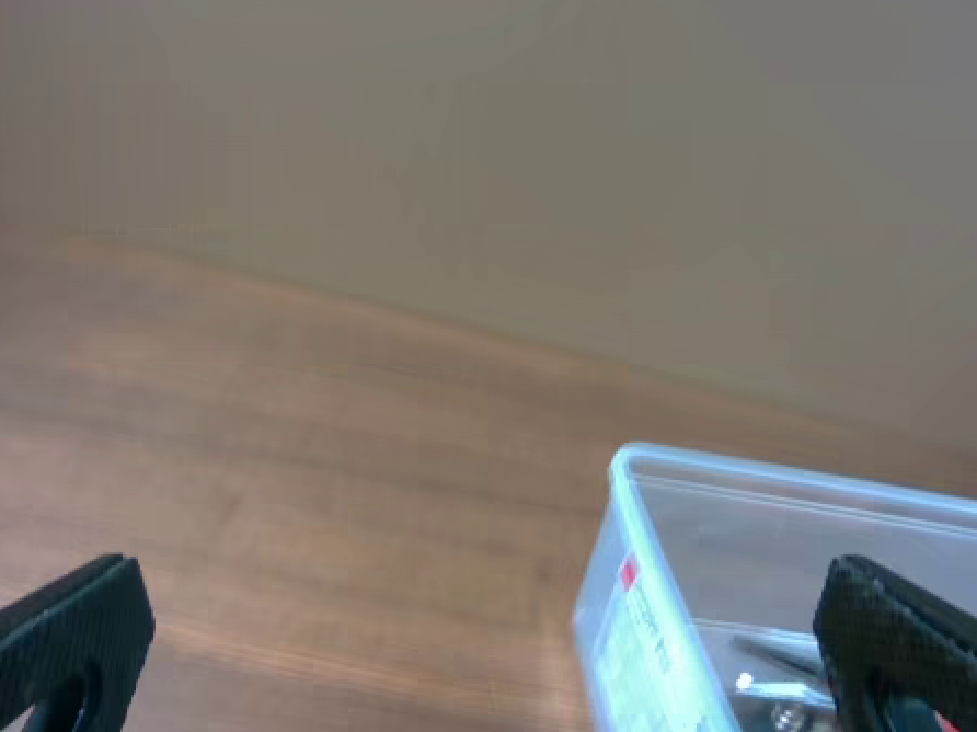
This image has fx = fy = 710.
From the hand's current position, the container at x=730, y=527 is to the right.
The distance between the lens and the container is thirty-five centimetres.
